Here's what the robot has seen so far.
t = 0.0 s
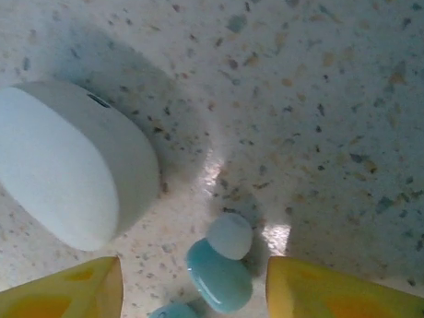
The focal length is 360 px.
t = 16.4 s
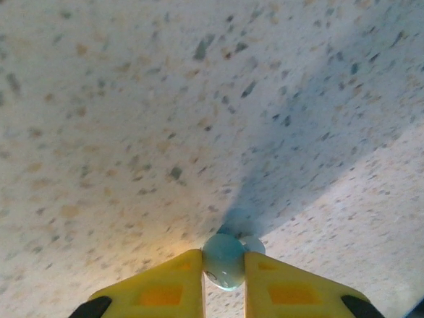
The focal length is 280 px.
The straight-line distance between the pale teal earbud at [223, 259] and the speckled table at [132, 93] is 56 millimetres.
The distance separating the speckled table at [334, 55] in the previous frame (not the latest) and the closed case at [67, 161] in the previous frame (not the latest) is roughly 72 millimetres.
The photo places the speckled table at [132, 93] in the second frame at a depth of 59 millimetres.
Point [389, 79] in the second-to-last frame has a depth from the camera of 76 millimetres.
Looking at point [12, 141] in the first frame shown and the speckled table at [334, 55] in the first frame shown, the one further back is point [12, 141] in the first frame shown.
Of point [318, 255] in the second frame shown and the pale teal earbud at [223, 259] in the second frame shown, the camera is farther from point [318, 255] in the second frame shown.
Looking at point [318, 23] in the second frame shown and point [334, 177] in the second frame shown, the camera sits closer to point [318, 23] in the second frame shown.
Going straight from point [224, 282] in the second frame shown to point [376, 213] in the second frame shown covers 98 millimetres.
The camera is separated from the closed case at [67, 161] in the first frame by 95 millimetres.
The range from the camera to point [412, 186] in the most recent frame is 143 millimetres.
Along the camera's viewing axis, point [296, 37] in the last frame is 67 millimetres out.
